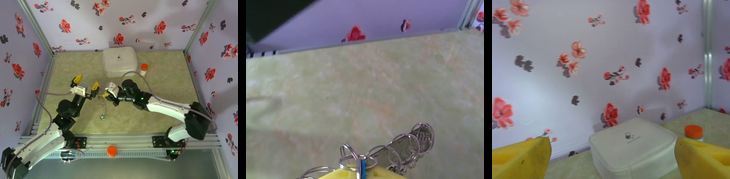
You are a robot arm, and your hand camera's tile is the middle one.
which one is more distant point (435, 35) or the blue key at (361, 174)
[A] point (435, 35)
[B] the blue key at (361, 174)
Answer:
[A]
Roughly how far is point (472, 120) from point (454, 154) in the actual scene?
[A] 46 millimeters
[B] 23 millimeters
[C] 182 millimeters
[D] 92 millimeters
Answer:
[D]
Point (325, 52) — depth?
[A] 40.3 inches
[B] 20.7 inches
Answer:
[B]
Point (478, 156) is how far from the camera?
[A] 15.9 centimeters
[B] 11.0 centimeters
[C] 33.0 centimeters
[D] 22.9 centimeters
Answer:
[C]
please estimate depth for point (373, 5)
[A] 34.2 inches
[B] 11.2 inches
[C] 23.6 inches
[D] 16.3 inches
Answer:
[C]
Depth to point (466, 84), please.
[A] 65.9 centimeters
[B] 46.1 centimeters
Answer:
[B]
